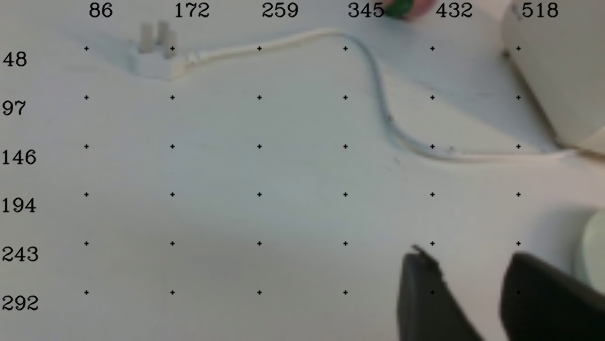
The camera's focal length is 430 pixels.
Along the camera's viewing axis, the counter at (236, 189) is 25 centimeters out.
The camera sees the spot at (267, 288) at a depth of 21 centimeters.
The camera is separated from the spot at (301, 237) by 24 centimeters.
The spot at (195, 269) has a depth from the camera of 21 centimeters.
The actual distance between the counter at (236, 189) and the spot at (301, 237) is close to 5 centimeters.
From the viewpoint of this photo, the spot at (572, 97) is 38 centimeters away.
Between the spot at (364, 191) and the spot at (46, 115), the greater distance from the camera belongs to the spot at (364, 191).
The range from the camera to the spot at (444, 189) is 32 centimeters.
